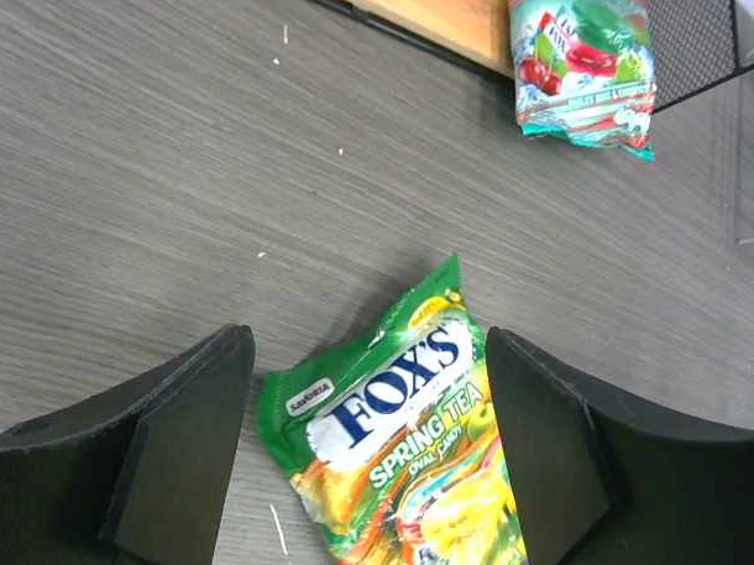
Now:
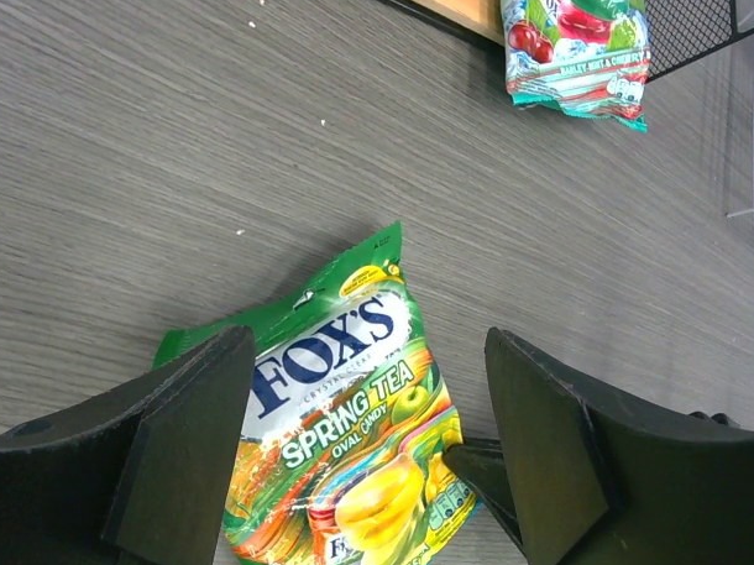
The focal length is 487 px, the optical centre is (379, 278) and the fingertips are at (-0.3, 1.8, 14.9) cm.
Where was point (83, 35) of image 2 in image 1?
[123, 73]
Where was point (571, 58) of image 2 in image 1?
[579, 91]
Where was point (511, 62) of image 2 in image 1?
[520, 95]
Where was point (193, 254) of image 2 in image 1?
[217, 274]
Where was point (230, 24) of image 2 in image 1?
[256, 61]
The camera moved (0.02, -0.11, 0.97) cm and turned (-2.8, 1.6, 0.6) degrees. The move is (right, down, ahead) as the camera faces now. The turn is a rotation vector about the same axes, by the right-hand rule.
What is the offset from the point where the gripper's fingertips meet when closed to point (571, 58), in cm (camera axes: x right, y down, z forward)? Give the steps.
In image 1: (579, 91)
Lens distortion: small
Without the rotation = (579, 91) rotated by (2.8, -1.6, -0.6) degrees = (565, 63)
Shift in x = 565 − 571 = -6 px, too small to triangulate
Estimated depth ≈ 29.2 cm
Right of the camera ≈ 11.7 cm
Down from the camera ≈ -13.3 cm
From the fingertips = (right, down, depth) − fingertips = (11.7, -13.3, 29.2) − (-0.3, 1.8, 14.9) = (12.0, -15.1, 14.3) cm
Would closing now pinch that exact spot? no
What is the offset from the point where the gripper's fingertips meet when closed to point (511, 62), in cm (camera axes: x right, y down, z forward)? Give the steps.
In image 1: (520, 95)
Lens distortion: small
Without the rotation = (520, 95) rotated by (2.8, -1.6, -0.6) degrees = (506, 67)
Shift in x = 506 − 511 = -5 px, too small to triangulate
Estimated depth ≈ 27.1 cm
Right of the camera = (x − centre x) × depth ÷ focal length = (511 − 379) × 27.1 ÷ 487 = 7.3 cm
Down from the camera = (y − centre y) × depth ÷ focal length = (62 − 278) × 27.1 ÷ 487 = -12.0 cm
From the fingertips = (right, down, depth) − fingertips = (7.3, -12.0, 27.1) − (-0.3, 1.8, 14.9) = (7.6, -13.8, 12.2) cm
Would closing now pinch that exact spot? no
